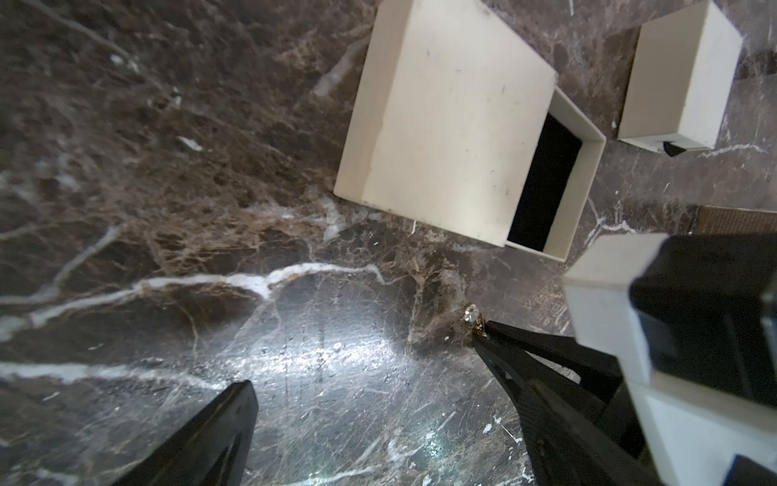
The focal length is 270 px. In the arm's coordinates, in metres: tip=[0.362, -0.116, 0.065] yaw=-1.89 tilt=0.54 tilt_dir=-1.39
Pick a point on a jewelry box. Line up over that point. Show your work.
Jewelry box: pixel (454, 114)
Where the gripper would land: (337, 326)
Error right in the picture ≈ 0.038 m
Error up in the picture ≈ 0.093 m
Picture right, in the arm's axes = (cos(yaw), sin(yaw)) = (cos(-1.89), sin(-1.89)) = (-0.314, -0.949)
Picture up, in the arm's axes = (-sin(yaw), cos(yaw)) = (0.949, -0.314)
Move = error right × picture right + error up × picture up = 0.038 × (-0.314, -0.949) + 0.093 × (0.949, -0.314) = (0.076, -0.065) m
New position = tip + move = (0.362, -0.116) + (0.076, -0.065) = (0.438, -0.181) m
Length of the move = √(0.076² + (-0.065)²) = 0.100 m
Lined up before moving (within 0.02 m)? 0.100 ≥ 0.02, so no
